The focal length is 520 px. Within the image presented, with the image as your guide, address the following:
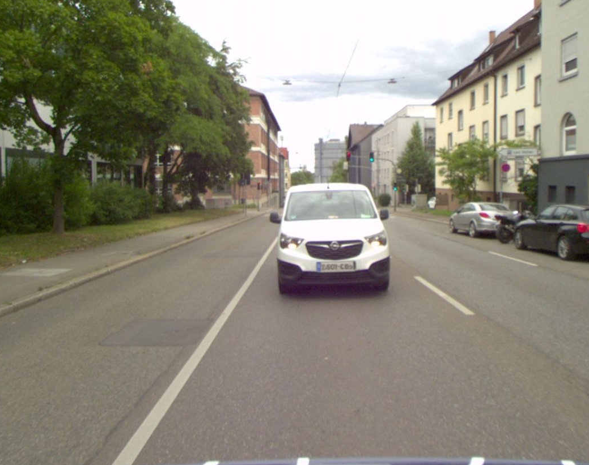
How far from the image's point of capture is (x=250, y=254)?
15.3m

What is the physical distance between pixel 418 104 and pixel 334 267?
72045 millimetres

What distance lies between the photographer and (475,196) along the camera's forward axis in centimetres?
3625

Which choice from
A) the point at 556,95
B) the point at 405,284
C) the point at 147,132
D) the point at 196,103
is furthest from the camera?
the point at 196,103

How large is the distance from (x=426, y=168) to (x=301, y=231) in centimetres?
6335

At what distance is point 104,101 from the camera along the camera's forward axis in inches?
638

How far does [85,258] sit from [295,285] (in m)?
8.15

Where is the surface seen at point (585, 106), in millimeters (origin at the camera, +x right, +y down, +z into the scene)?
(11037, -4778, 19092)

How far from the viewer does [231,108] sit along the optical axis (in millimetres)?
37986

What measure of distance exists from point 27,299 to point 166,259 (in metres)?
6.11

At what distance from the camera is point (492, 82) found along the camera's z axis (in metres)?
37.1

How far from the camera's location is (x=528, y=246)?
14.7 m

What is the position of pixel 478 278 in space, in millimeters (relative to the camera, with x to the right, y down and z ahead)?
(3675, 893, 10355)

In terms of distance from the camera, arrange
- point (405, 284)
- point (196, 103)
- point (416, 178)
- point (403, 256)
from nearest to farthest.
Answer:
point (405, 284)
point (403, 256)
point (196, 103)
point (416, 178)

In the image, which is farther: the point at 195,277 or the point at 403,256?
the point at 403,256

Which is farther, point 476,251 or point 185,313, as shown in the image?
point 476,251

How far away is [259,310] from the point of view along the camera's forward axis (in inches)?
308

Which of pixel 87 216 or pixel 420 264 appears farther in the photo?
pixel 87 216

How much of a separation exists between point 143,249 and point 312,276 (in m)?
9.57

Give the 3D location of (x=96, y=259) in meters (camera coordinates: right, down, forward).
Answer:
(-5.10, 0.67, 13.42)

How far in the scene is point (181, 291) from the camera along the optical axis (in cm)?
962

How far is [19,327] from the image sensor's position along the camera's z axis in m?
7.18

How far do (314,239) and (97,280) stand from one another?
16.6 ft
